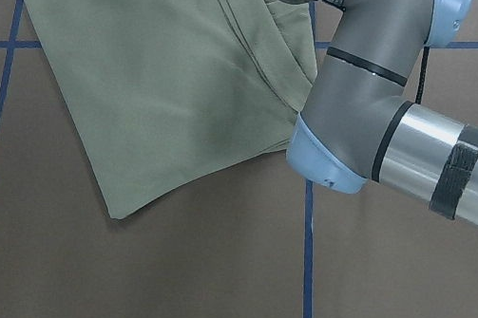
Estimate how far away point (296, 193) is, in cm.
82.6
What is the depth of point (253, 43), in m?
0.889
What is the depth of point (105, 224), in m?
0.811
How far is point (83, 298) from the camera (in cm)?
77.6
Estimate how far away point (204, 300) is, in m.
0.780
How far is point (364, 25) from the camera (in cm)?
54.8
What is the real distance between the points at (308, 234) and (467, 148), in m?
0.336
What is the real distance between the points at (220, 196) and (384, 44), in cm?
36.6
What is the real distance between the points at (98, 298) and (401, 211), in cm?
37.5
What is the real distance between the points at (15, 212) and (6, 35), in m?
0.248
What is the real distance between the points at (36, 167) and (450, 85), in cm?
54.1
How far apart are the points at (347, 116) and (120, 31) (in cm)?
46.7
